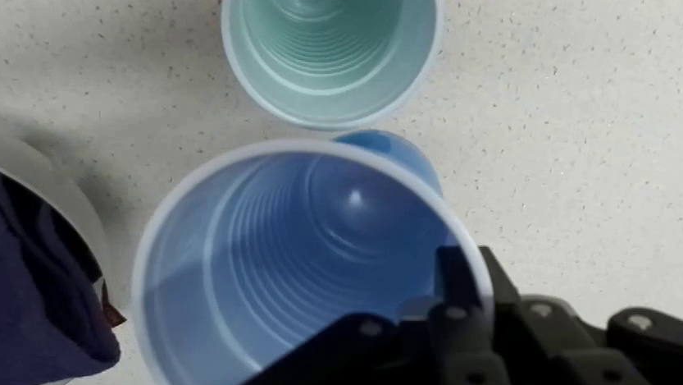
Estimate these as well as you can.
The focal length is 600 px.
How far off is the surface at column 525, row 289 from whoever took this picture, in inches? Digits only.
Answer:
20.0
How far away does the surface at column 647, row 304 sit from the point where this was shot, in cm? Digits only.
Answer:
53.1
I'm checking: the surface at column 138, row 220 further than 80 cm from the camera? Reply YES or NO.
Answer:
NO
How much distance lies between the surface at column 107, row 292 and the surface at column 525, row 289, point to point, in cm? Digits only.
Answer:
33.4
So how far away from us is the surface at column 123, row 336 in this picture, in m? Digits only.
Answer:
0.478
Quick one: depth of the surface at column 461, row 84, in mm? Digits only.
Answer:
408
